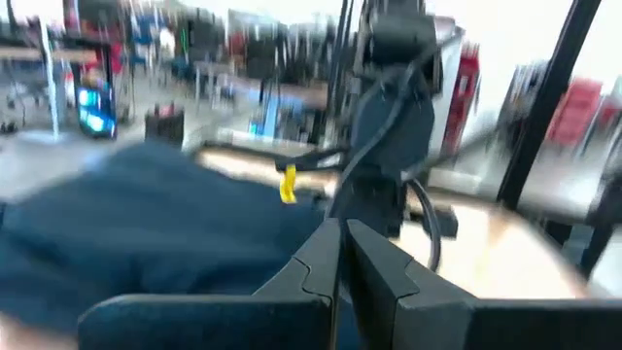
**Question:** what depth is point (499, 264) at
In centimetres, please. Round it.
**Answer:** 49

**Question:** Which is more close to camera, point (573, 224) or point (558, 293)?
**Answer:** point (558, 293)

**Question:** Point (517, 197) or point (377, 256), farther from camera?
**Answer:** point (517, 197)

**Question:** Is it point (423, 90) or point (501, 205) that's farther from the camera?
**Answer:** point (501, 205)

**Question:** Could you tell me how far apart point (558, 293) and point (499, 264) really are (centimetres)? Round it.
**Answer:** 8

